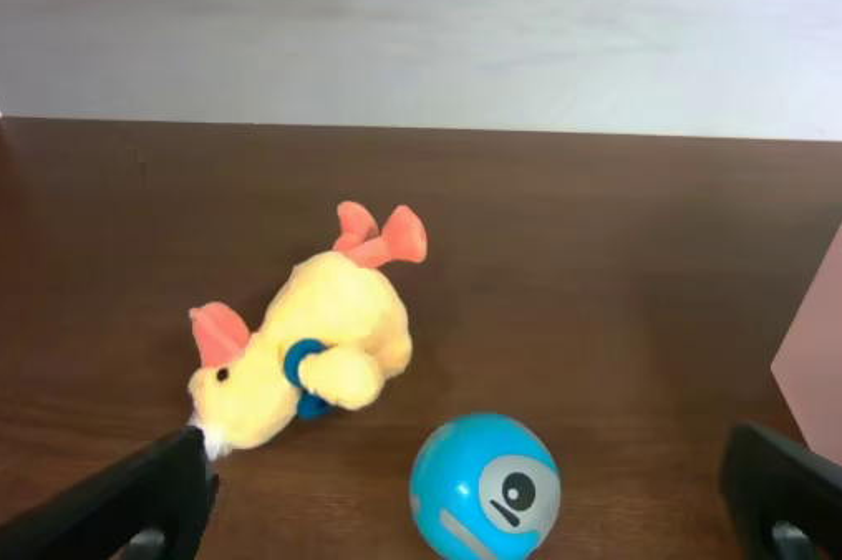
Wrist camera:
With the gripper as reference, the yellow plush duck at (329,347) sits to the left.
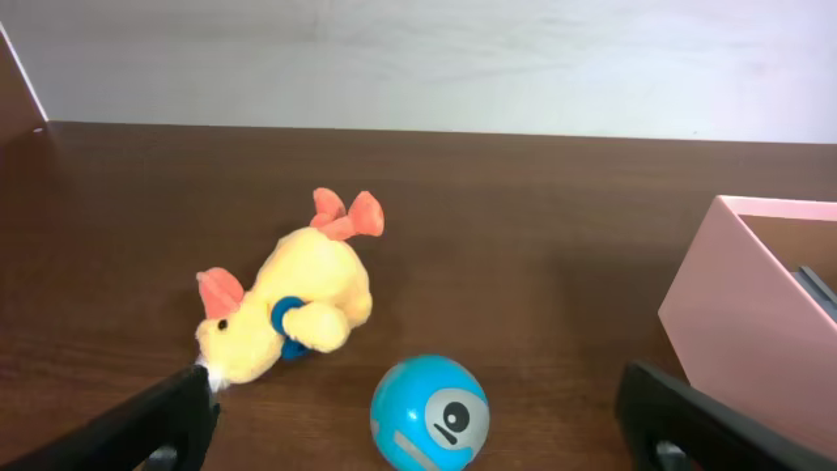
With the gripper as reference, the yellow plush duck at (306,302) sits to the left.
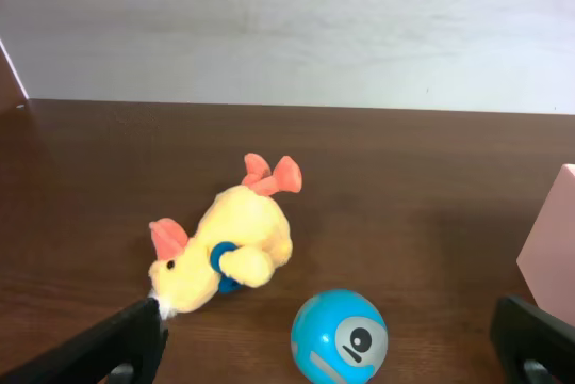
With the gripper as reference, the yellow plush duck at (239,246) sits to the left.
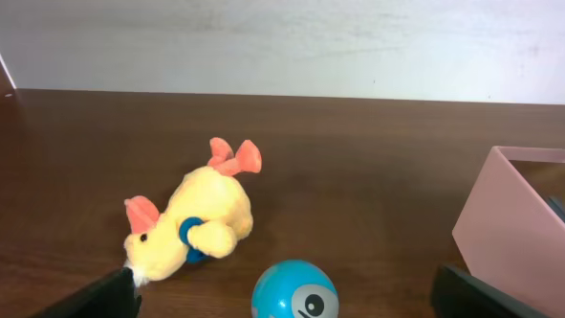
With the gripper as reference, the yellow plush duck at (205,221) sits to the left.
